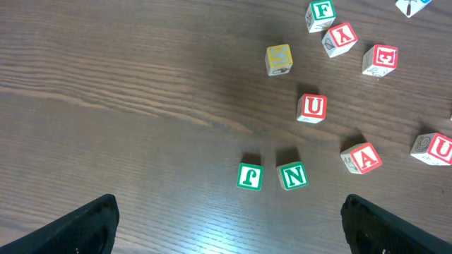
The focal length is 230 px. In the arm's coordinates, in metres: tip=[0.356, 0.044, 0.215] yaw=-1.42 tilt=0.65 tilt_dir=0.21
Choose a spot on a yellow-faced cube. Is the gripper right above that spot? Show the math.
Yellow-faced cube: pixel (278, 56)
Going straight down, the gripper lands at: (234, 183)
Gap right in the image ≈ 0.060 m
Gap up in the image ≈ 0.170 m
Image right, in the arm's axes = (cos(yaw), sin(yaw)) = (cos(-1.42), sin(-1.42)) = (0.150, -0.989)
Image up, in the arm's axes = (-sin(yaw), cos(yaw)) = (0.989, 0.150)
Move = gap right * image right + gap up * image up = 0.060 * (0.150, -0.989) + 0.170 * (0.989, 0.150) = (0.177, -0.034) m
Goal = tip + move = (0.356, 0.044) + (0.177, -0.034) = (0.533, 0.010) m
Length of the move = sqrt(0.177^2 + (-0.034)^2) = 0.180 m
Lined up (within 0.02 m)? 0.180 >= 0.02, so no
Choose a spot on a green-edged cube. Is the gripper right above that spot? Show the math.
Green-edged cube: pixel (250, 177)
Going straight down, the gripper lands at: (234, 183)
Gap right in the image ≈ 0.020 m
Gap up in the image ≈ 0.008 m
Image right, in the arm's axes = (cos(yaw), sin(yaw)) = (cos(-1.42), sin(-1.42)) = (0.150, -0.989)
Image up, in the arm's axes = (-sin(yaw), cos(yaw)) = (0.989, 0.150)
Move = gap right * image right + gap up * image up = 0.020 * (0.150, -0.989) + 0.008 * (0.989, 0.150) = (0.011, -0.019) m
Goal = tip + move = (0.356, 0.044) + (0.011, -0.019) = (0.367, 0.025) m
Length of the move = sqrt(0.011^2 + (-0.019)^2) = 0.022 m
Lined up (within 0.02 m)? 0.022 >= 0.02, so no
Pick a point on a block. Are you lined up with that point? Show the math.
Block: pixel (320, 13)
Going straight down, the gripper lands at: (234, 183)
Gap right in the image ≈ 0.121 m
Gap up in the image ≈ 0.233 m
Image right, in the arm's axes = (cos(yaw), sin(yaw)) = (cos(-1.42), sin(-1.42)) = (0.150, -0.989)
Image up, in the arm's axes = (-sin(yaw), cos(yaw)) = (0.989, 0.150)
Move = gap right * image right + gap up * image up = 0.121 * (0.150, -0.989) + 0.233 * (0.989, 0.150) = (0.249, -0.085) m
Goal = tip + move = (0.356, 0.044) + (0.249, -0.085) = (0.605, -0.041) m
Length of the move = sqrt(0.249^2 + (-0.085)^2) = 0.263 m
Lined up (within 0.02 m)? 0.263 >= 0.02, so no
